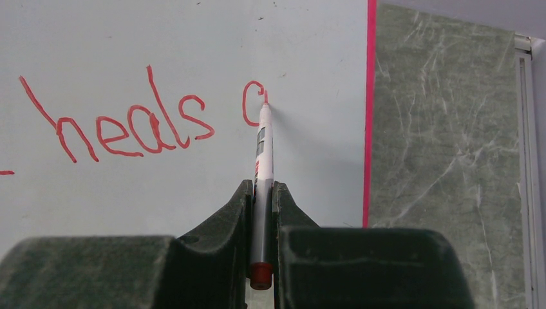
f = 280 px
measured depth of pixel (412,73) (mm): 430
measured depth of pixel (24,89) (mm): 166
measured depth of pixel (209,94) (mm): 185
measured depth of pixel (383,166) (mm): 382
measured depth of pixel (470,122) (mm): 409
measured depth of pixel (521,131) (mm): 424
